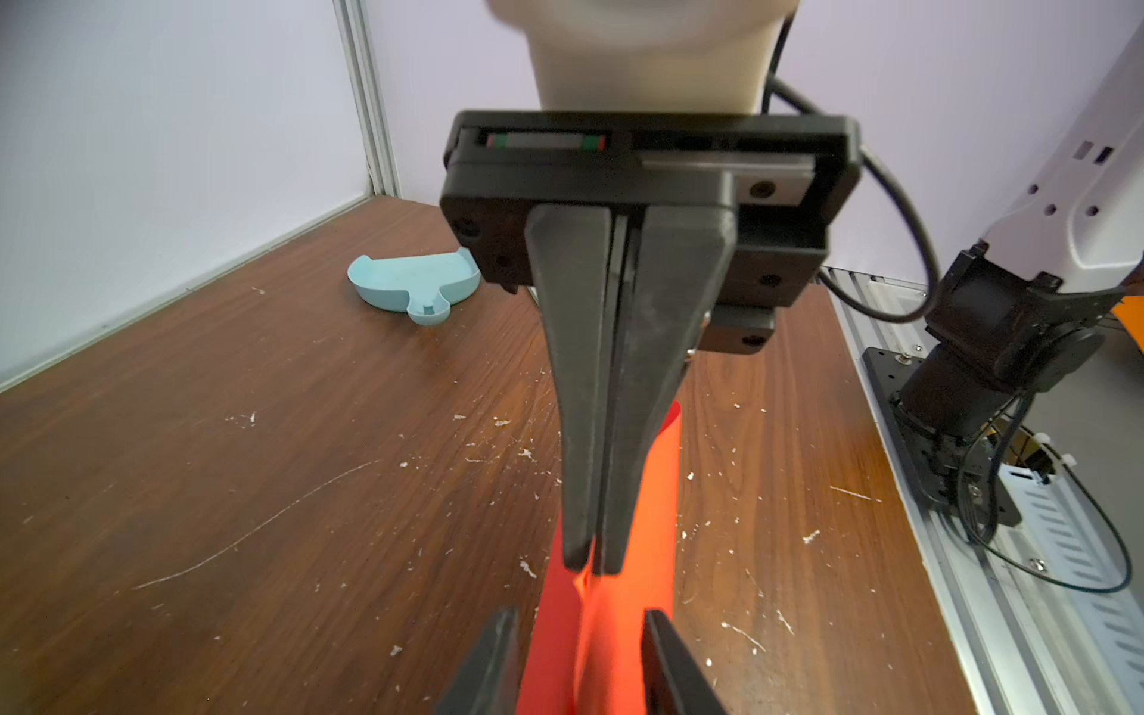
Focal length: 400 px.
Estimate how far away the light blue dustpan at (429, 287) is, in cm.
40.7
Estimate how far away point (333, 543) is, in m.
0.251
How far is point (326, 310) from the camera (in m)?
0.417
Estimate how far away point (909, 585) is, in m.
0.265
